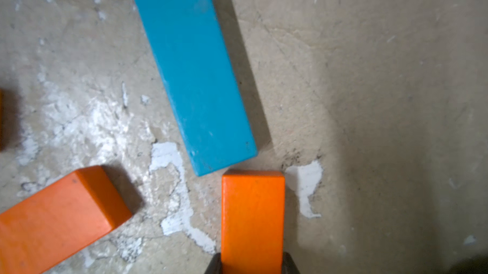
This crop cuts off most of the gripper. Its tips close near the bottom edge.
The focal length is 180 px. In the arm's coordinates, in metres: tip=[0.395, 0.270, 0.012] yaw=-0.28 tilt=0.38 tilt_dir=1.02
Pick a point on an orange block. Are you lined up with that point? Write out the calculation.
Orange block: pixel (253, 217)
Going straight down, the gripper lands at: (250, 263)
Offset right in the picture ≈ -0.001 m
Offset up in the picture ≈ 0.028 m
Picture right, in the arm's axes = (cos(yaw), sin(yaw)) = (cos(-0.28), sin(-0.28)) = (0.961, -0.276)
Picture up, in the arm's axes = (-sin(yaw), cos(yaw)) = (0.276, 0.961)
Move = offset right · picture right + offset up · picture up = -0.001 · (0.961, -0.276) + 0.028 · (0.276, 0.961) = (0.007, 0.027) m
New position = tip + move = (0.395, 0.270) + (0.007, 0.027) = (0.402, 0.297) m
Distance to move = √(0.007² + 0.027²) = 0.028 m
Lined up (within 0.02 m)? 0.028 ≥ 0.02, so no
